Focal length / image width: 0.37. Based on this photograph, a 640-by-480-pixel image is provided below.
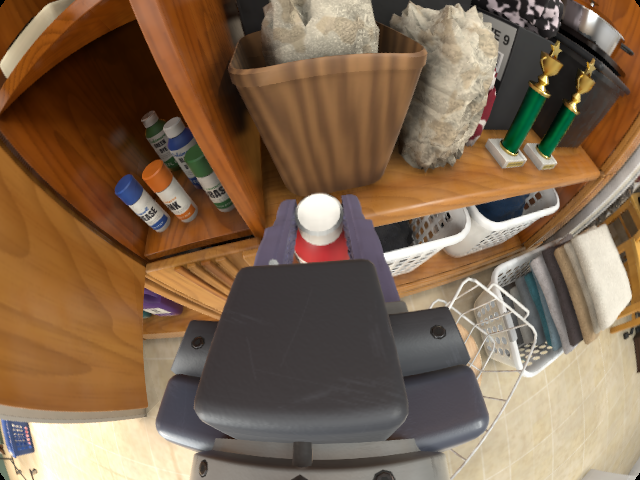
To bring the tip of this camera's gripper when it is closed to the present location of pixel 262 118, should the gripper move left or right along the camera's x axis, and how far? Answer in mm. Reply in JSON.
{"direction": "left", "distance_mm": 56}

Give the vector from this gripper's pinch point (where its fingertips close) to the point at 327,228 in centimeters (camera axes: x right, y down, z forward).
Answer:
(0.5, 1.6, -2.4)

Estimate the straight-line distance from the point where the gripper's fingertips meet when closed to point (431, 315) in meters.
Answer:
0.120

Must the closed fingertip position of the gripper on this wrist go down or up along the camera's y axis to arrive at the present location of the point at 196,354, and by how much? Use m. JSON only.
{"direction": "down", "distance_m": 0.055}

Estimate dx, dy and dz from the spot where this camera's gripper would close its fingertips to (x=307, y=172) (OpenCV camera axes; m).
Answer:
(-0.015, -0.062, 0.123)

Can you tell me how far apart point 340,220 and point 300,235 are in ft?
0.114

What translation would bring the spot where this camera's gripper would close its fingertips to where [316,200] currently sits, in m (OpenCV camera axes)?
(-0.002, -0.002, -0.017)

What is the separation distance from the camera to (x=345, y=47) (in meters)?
0.175

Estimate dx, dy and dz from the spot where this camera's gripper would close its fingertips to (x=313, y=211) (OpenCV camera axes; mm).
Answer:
(-4, 5, -19)

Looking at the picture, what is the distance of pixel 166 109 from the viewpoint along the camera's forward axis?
1.450ft

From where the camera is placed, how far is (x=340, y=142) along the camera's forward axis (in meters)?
0.252

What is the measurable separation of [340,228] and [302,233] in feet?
0.080

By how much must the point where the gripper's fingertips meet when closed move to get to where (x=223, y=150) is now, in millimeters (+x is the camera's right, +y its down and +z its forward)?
(-91, -62, 36)

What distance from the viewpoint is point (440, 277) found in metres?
0.818

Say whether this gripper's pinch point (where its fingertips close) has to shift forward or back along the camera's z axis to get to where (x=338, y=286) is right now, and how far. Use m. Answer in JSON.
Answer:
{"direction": "back", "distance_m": 0.123}

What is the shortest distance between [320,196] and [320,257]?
1.67 inches

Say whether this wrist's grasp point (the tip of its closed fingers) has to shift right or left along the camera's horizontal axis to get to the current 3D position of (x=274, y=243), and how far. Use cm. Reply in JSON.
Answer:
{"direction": "left", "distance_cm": 2.2}

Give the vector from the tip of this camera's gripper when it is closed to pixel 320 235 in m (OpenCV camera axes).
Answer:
(0.001, 0.020, -0.024)

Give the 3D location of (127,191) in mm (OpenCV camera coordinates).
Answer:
(-269, -68, 252)

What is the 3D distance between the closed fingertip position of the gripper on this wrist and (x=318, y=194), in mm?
16
